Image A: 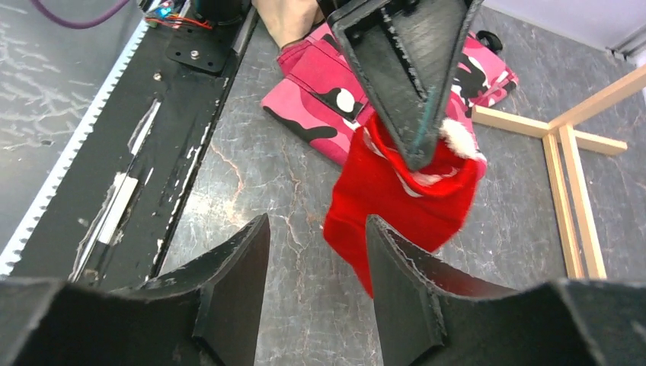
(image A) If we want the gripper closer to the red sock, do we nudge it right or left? Right
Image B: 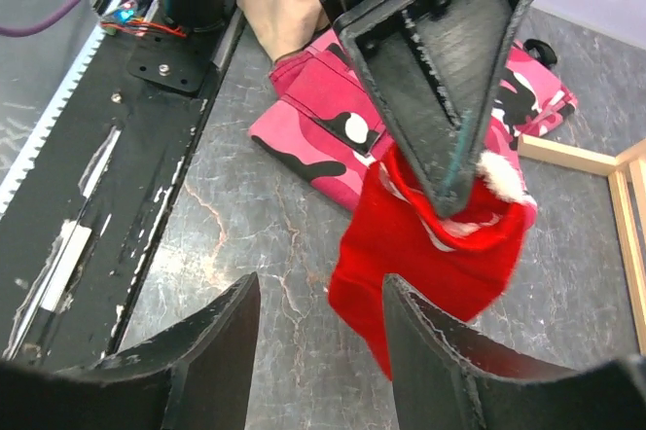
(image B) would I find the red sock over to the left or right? Right
